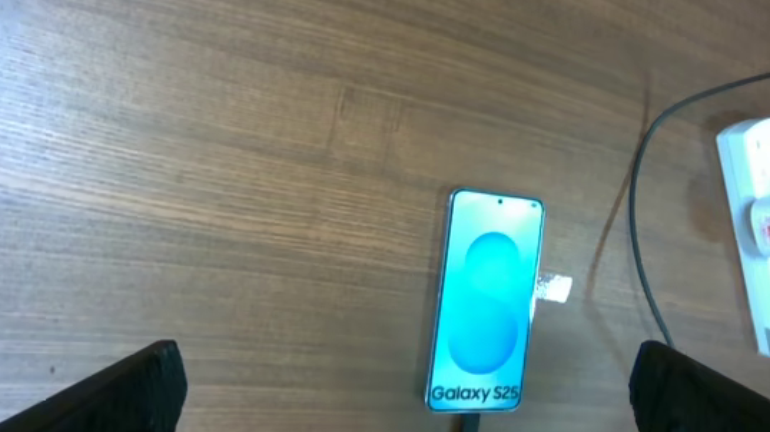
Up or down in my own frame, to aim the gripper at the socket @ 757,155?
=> Down
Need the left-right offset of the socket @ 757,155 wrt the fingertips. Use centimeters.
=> Right: 27.6 cm
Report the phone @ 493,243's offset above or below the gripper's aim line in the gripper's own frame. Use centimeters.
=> Down: 8.9 cm
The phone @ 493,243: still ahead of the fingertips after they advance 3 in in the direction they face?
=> Yes
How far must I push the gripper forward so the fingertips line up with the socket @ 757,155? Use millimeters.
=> Around 277 mm
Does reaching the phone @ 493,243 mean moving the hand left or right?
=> Right
